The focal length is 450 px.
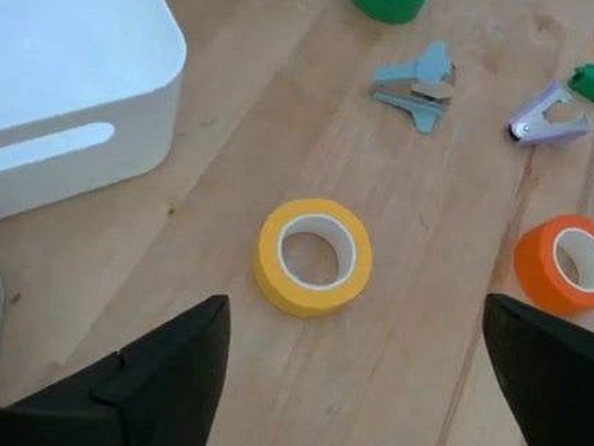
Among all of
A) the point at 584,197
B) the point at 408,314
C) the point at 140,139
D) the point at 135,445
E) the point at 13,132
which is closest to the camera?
the point at 135,445

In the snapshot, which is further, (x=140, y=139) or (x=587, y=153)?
(x=587, y=153)

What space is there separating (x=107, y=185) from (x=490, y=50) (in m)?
0.306

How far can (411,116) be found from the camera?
315 mm

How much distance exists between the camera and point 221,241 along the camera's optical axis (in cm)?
25.2

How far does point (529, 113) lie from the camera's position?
1.061ft

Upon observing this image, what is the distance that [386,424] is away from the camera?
23.4 cm

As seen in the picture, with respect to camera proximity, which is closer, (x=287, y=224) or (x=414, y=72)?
(x=287, y=224)

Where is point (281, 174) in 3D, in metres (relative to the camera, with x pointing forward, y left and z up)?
(0.276, 0.009, 0.029)

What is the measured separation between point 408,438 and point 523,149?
0.223 m

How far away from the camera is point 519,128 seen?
0.321 meters

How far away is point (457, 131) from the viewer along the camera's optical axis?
32.0 centimetres

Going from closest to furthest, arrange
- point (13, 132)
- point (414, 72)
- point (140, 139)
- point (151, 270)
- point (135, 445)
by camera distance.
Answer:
point (135, 445) → point (13, 132) → point (140, 139) → point (151, 270) → point (414, 72)

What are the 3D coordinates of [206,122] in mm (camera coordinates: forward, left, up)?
(277, 55, 61)

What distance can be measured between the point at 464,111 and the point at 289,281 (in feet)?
0.648

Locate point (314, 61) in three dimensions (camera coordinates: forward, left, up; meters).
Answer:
(0.314, -0.012, 0.112)

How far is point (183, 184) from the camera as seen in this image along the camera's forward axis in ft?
0.851

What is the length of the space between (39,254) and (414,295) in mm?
204

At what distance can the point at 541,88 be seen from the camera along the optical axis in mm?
356

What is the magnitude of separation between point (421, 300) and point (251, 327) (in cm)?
10.2

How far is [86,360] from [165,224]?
0.078 m

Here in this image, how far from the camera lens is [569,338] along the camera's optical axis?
0.077 meters

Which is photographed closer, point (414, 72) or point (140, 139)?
point (140, 139)
